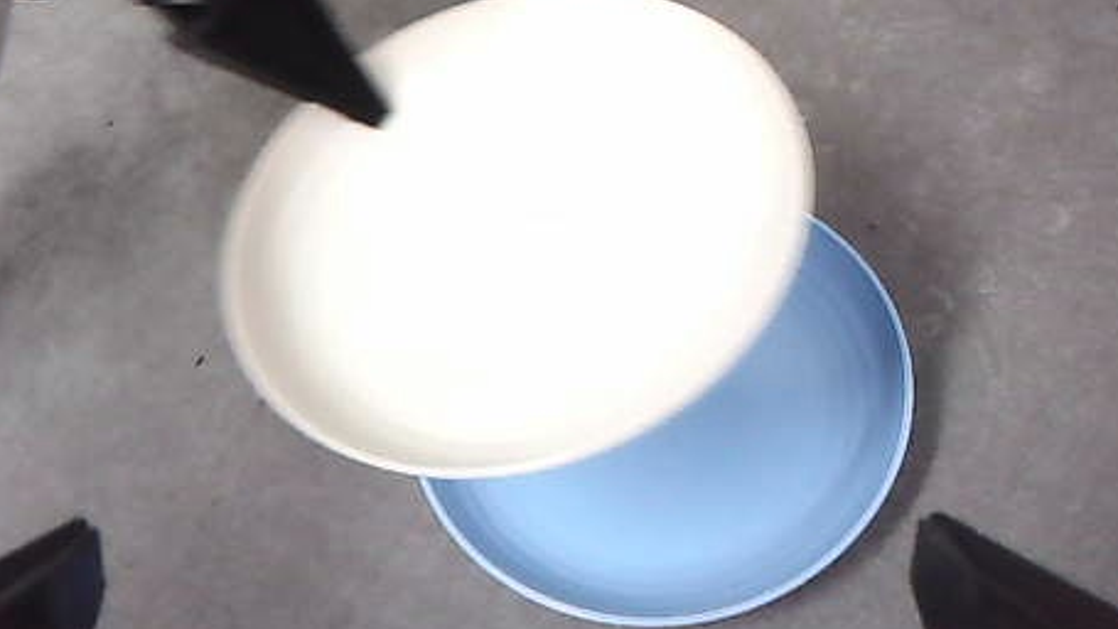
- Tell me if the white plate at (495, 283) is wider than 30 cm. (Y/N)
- N
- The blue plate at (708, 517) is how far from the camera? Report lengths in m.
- Approximately 0.429 m.
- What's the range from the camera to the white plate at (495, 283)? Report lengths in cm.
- I'd say 39.1 cm.
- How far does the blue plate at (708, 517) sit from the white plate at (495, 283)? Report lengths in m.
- Looks like 0.128 m.
